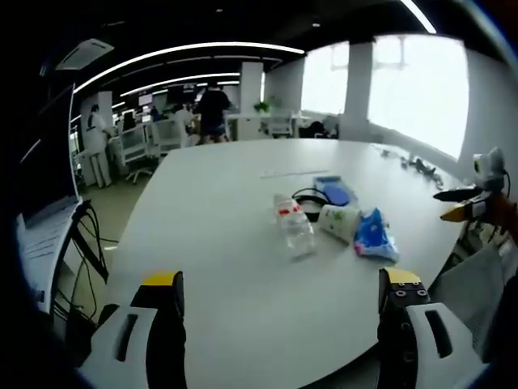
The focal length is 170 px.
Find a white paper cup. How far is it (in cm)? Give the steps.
Position in the image: (338, 220)
Edge pixels: (333, 234), (343, 206)
Size in the image = √((343 - 333)² + (234 - 206)²) = 30 px
Real size ≈ 6.1 cm
Distance = focal length · real size / size in the image = 170 · 6.1 / 30 = 34.6 cm
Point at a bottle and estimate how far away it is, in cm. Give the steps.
Position in the image: (295, 227)
Edge pixels: (280, 229), (306, 218)
Size in the image = √((306 - 280)² + (229 - 218)²) = 28 px
Real size ≈ 5.7 cm
Distance = focal length · real size / size in the image = 170 · 5.7 / 28 = 34.6 cm
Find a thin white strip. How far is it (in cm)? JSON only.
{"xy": [214, 74], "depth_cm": 447.3}
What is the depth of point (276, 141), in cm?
111.6
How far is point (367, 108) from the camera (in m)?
2.372
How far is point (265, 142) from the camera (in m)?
1.070
